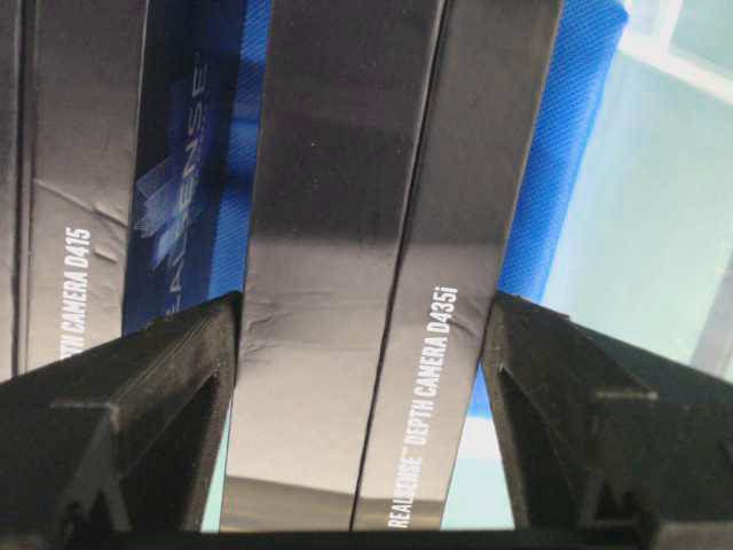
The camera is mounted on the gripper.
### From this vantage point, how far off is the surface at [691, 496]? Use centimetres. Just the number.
7.8

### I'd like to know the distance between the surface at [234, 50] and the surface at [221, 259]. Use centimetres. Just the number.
7.2

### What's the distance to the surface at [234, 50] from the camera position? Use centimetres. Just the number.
22.1

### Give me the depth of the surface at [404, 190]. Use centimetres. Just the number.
14.2

